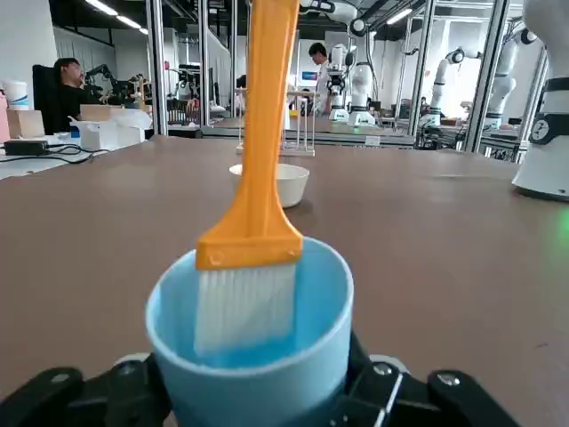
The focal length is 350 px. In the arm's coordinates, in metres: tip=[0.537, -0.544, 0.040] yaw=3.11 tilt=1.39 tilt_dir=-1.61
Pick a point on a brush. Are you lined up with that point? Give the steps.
Brush: pixel (256, 177)
Going straight down, the gripper lands at: (266, 407)
Offset right in the image ~ -0.003 m
Offset up in the image ~ -0.025 m (as if seen from straight overhead; perspective puts the point's pixel above the landing spot)
Image right, in the arm's axes = (cos(yaw), sin(yaw)) = (cos(3.11), sin(3.11)) = (-1.000, 0.032)
Image up, in the arm's axes = (-sin(yaw), cos(yaw)) = (-0.032, -1.000)
Move = offset right * image right + offset up * image up = -0.003 * (-1.000, 0.032) + (-0.025) * (-0.032, -1.000) = (0.004, 0.025) m
Target = tip + move = (0.537, -0.544) + (0.004, 0.025) = (0.541, -0.519) m
Length of the move = sqrt(0.004**2 + 0.025**2) = 0.025 m
Lined up (within 0.02 m)? 0.025 >= 0.02, so no
